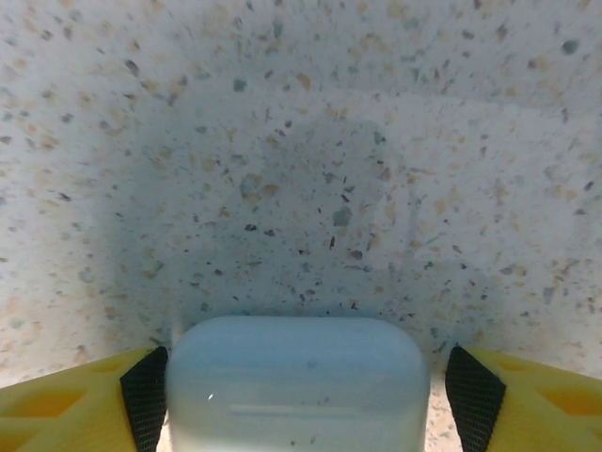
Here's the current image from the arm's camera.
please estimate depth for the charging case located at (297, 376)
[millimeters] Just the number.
73
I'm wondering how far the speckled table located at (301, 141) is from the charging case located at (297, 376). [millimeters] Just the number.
52
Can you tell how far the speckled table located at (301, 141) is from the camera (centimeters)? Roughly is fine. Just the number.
9
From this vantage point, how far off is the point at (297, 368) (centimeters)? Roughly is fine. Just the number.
7
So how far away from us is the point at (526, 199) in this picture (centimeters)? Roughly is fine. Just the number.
9
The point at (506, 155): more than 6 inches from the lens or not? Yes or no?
No.
